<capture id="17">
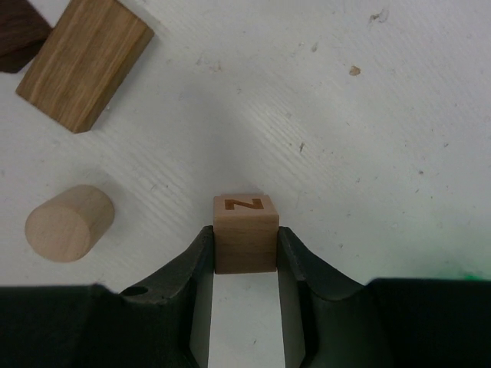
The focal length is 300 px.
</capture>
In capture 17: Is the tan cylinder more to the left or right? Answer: Left.
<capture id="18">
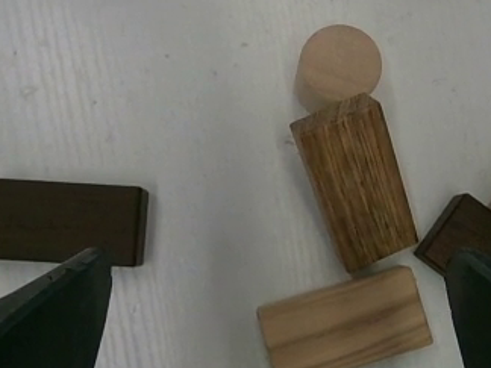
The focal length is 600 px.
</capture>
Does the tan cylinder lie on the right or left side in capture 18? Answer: Right.
